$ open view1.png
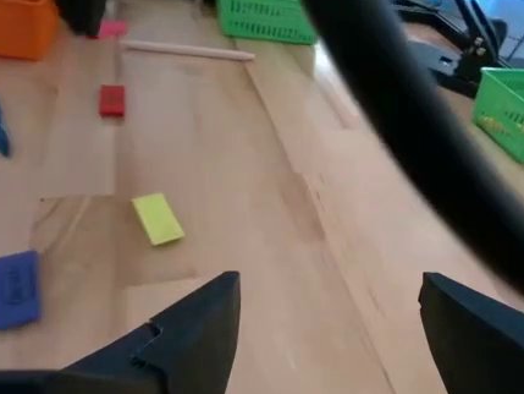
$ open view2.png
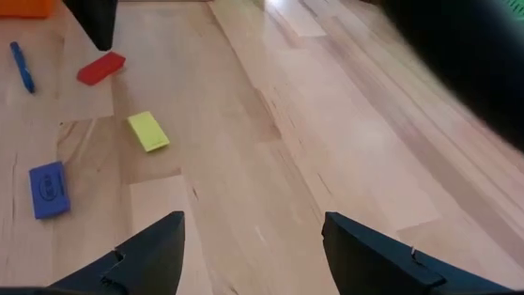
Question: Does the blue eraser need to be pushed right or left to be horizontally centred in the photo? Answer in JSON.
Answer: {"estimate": "right"}

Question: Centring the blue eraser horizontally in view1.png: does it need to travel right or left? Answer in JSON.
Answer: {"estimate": "right"}

